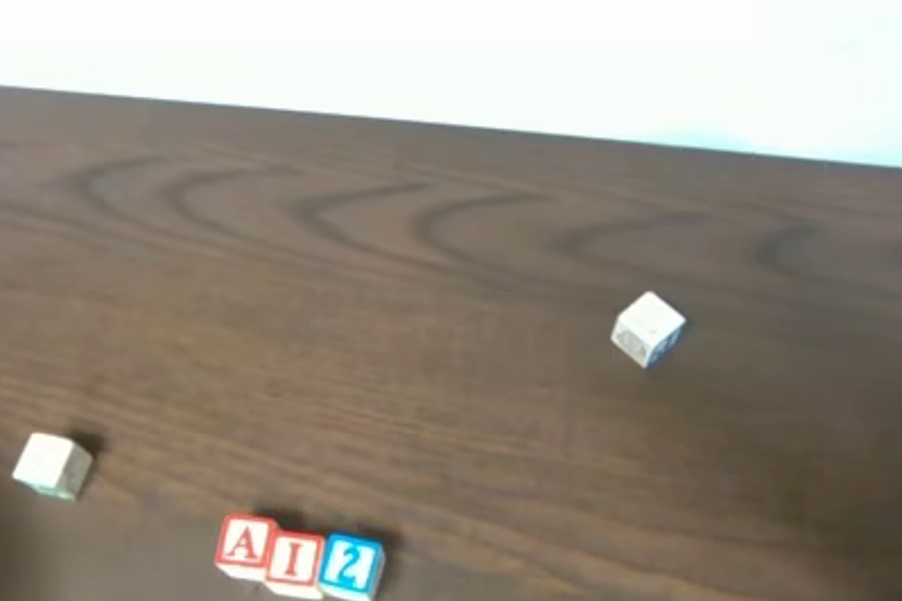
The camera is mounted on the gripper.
* **the cube @ (652, 324) grasp width:** 3.8 cm
* **the cube @ (652, 324) camera distance:** 45.7 cm
